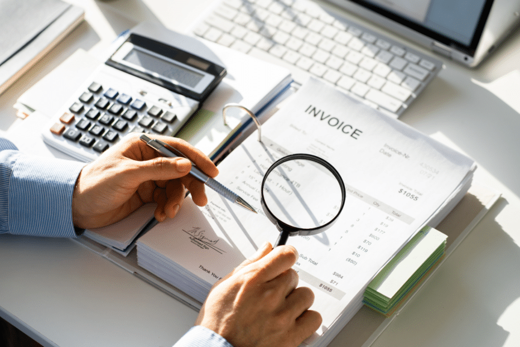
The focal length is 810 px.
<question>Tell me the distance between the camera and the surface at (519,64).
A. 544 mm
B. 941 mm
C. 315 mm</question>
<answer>B</answer>
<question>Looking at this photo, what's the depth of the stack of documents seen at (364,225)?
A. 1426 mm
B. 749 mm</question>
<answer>B</answer>
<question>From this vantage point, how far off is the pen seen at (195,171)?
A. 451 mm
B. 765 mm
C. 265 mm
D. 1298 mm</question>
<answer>B</answer>
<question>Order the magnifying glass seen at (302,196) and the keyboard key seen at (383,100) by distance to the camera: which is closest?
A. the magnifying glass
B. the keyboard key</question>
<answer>A</answer>
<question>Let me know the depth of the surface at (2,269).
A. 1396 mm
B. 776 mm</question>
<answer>B</answer>
